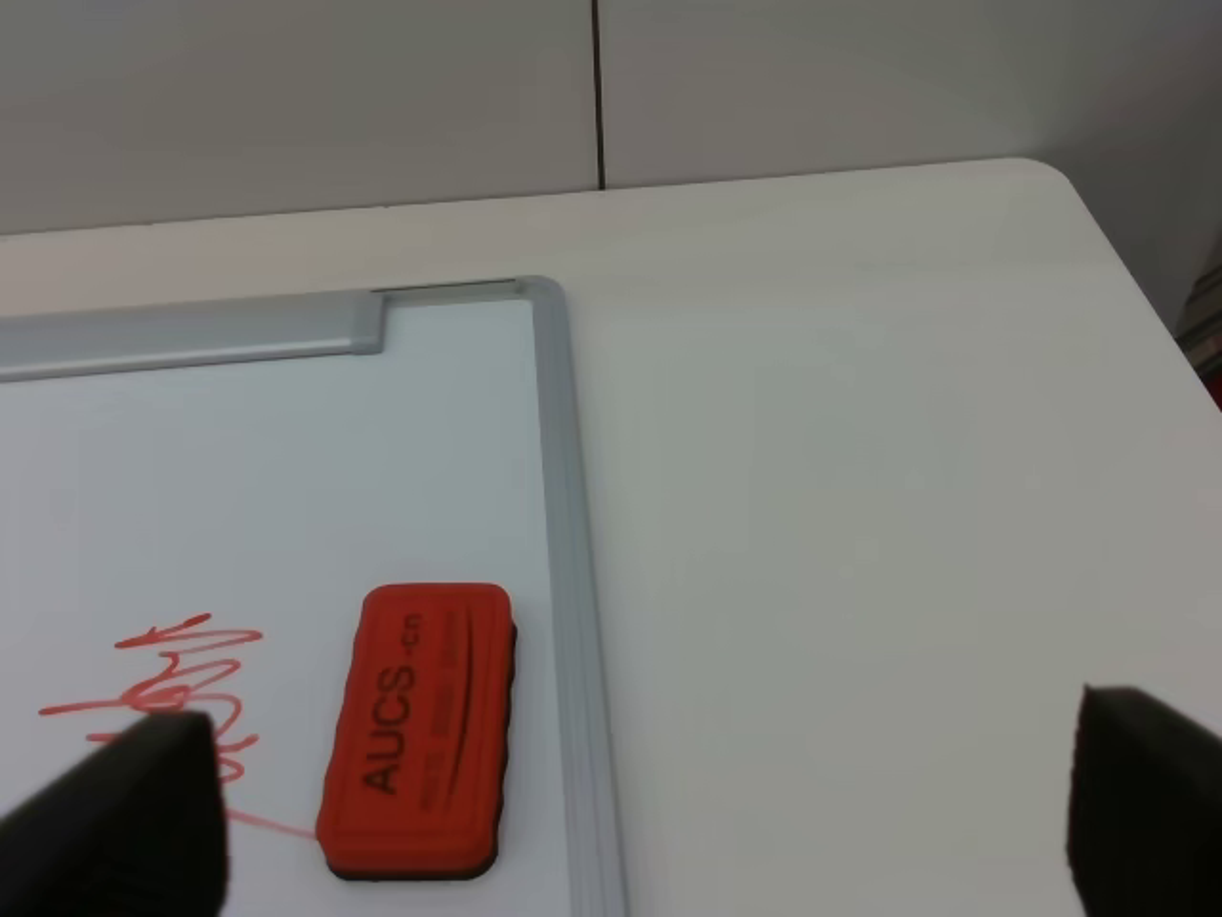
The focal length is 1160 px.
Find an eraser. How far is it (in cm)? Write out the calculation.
Pixel: (413, 797)
Edges: (339, 722), (506, 742)
Apparent span = √((506 − 339)² + (742 − 722)²) = 168 px
Physical span ≈ 5.6 cm
Depth = focal length × physical span ÷ apparent span = 1160 × 5.6 ÷ 168 = 38.7 cm
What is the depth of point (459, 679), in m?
0.408
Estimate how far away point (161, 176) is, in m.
0.627
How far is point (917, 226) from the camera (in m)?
0.628
